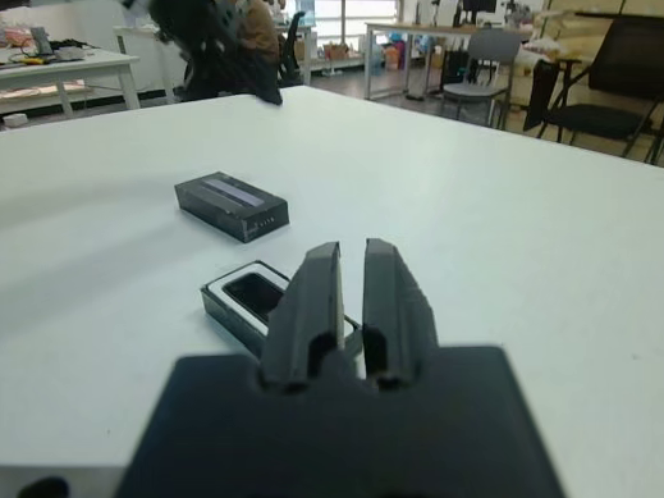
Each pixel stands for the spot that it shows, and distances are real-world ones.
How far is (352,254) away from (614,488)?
0.764 feet

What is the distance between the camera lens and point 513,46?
2461mm

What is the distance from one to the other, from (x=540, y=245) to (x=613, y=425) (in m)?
0.198

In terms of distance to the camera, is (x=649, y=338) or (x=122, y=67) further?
(x=122, y=67)

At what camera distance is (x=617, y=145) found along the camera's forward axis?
2.192 m

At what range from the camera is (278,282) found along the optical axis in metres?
0.268

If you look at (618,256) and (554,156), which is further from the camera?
(554,156)

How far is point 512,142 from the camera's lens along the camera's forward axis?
659 millimetres

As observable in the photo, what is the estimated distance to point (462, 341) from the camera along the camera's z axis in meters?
0.245

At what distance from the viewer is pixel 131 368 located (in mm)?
229

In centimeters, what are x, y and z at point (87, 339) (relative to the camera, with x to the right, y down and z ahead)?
(-15.7, 5.9, 24.9)

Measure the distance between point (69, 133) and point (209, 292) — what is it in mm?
595

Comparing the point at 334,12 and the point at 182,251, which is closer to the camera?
the point at 182,251

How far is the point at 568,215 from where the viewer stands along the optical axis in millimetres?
413

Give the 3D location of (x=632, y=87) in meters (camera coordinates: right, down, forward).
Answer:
(1.688, -0.907, 2.067)

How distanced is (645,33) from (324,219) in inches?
103.31

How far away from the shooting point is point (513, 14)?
3.260 metres

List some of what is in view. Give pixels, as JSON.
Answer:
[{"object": "seated person", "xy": [264, 26]}]
